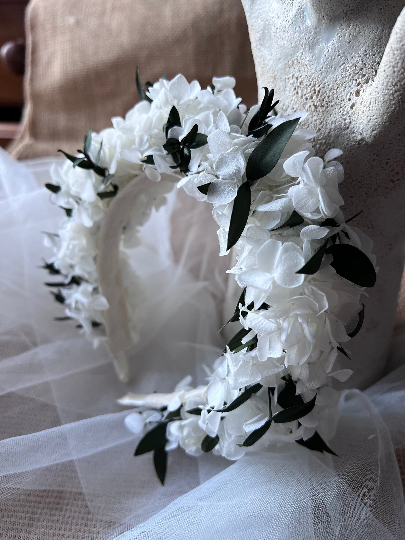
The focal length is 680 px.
(1) Grasp planning: width of the white flower crown @ (268, 266)?
Solution: 180 millimeters
(2) Edge to edge, how wide is the white hydrangea flower @ (314, 187)?
Solution: 30 millimeters
(3) Looking at this picture, how long is the dark green eucalyptus leaf @ (239, 214)?
Solution: 38 millimeters
